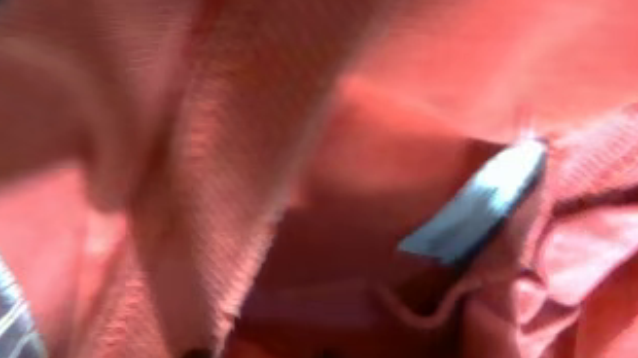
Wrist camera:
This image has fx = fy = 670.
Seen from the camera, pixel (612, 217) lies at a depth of 12.3 centimeters.
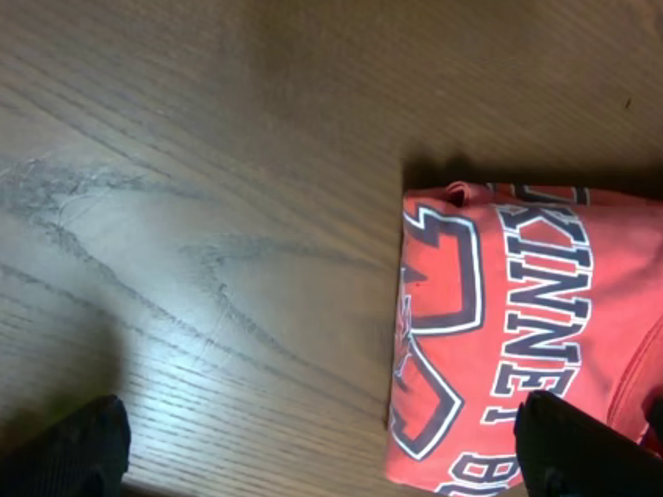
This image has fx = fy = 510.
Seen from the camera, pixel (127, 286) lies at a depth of 26.5 centimeters.
